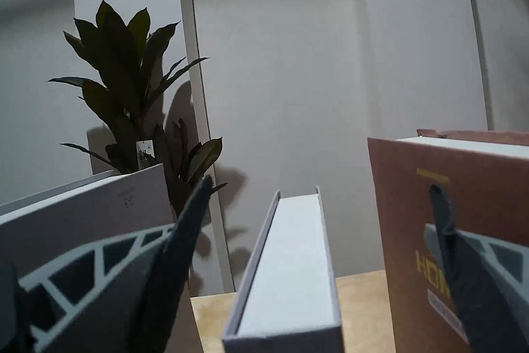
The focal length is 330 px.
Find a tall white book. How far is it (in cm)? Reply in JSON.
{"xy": [283, 340], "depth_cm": 7.7}
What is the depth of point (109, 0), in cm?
135.7
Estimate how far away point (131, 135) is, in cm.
116.2
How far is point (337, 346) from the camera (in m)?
0.078
